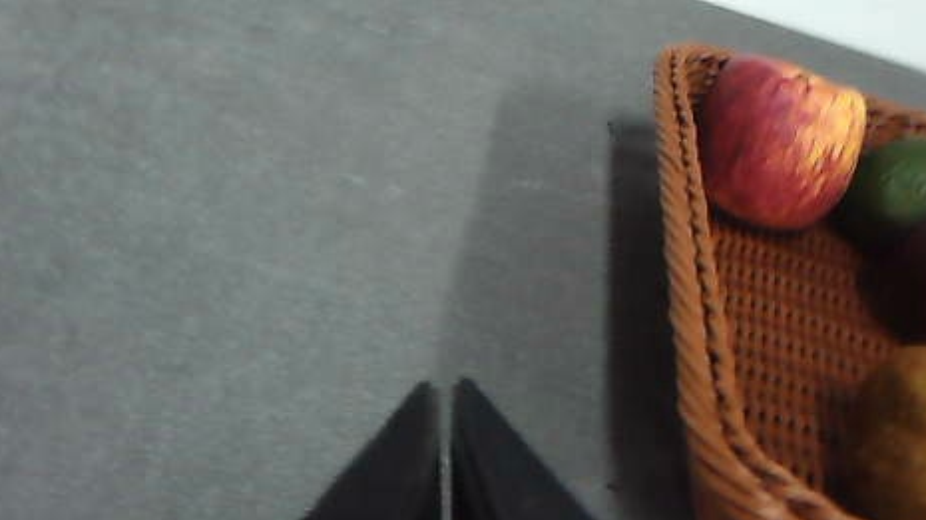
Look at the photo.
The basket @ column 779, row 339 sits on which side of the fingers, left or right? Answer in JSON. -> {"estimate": "right"}
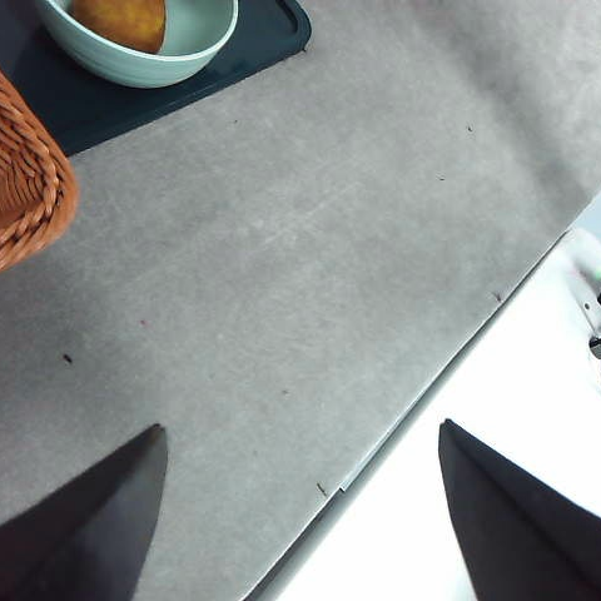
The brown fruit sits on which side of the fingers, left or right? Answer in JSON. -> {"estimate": "left"}
